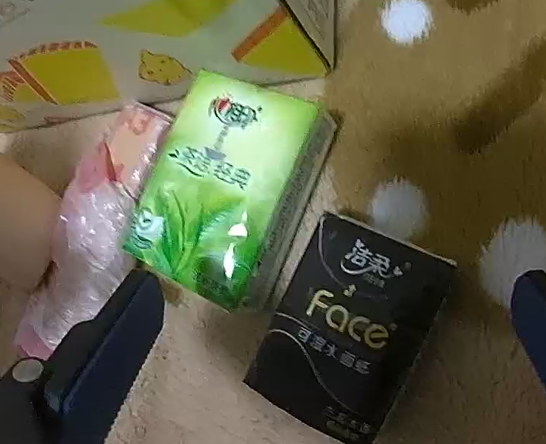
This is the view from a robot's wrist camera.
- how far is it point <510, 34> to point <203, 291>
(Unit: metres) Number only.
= 0.143
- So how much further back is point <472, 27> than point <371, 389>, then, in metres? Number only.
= 0.023
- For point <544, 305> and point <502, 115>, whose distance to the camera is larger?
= point <502, 115>
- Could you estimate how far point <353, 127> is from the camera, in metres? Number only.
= 0.164
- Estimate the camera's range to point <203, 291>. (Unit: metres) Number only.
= 0.149
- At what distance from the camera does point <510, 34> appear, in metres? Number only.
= 0.141
